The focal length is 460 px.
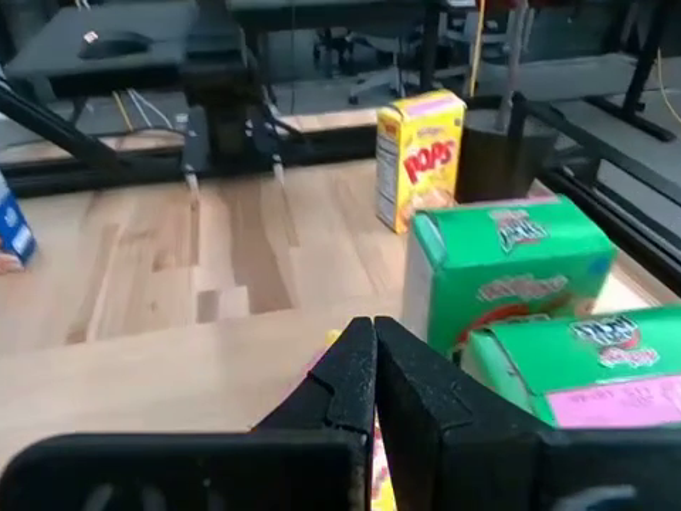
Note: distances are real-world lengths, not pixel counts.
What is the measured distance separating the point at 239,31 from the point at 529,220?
0.442m

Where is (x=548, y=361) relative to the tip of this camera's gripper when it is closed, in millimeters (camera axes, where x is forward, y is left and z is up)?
(21, -49, -11)

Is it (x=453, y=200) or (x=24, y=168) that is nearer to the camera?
(x=453, y=200)

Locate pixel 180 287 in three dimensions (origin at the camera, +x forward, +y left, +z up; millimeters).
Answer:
(421, 146, -29)

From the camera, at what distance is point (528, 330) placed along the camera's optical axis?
0.142 meters

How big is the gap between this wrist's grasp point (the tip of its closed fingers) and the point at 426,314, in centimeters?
8.5

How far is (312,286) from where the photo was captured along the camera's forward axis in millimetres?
421

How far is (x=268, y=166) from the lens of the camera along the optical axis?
59.0 centimetres

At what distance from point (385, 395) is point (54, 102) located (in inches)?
37.76

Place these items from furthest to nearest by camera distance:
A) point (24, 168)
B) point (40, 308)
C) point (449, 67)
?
point (449, 67)
point (24, 168)
point (40, 308)

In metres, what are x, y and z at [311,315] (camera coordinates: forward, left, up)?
(0.325, 0.020, -0.042)

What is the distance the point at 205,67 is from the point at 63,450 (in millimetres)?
534

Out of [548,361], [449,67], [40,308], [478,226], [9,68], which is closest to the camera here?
[548,361]

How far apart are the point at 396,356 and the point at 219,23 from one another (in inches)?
20.74

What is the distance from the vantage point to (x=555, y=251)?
0.178m

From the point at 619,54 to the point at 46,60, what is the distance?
4.765 meters

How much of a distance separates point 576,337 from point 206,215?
1.475 feet

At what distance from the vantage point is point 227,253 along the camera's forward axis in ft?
1.515

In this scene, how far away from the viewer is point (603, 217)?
481mm

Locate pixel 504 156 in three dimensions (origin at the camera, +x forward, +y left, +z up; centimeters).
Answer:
(45.6, -16.1, 9.7)

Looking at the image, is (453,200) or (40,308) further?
(453,200)

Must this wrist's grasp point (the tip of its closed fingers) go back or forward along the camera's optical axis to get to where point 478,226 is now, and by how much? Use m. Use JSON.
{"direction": "forward", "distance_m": 0.077}

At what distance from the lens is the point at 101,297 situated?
41.1cm

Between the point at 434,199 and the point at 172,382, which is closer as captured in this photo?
the point at 172,382

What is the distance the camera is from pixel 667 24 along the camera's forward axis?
270.4 centimetres

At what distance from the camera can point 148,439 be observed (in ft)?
0.114

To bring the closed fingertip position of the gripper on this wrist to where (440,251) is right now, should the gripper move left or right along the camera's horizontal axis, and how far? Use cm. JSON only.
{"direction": "right", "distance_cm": 2.9}
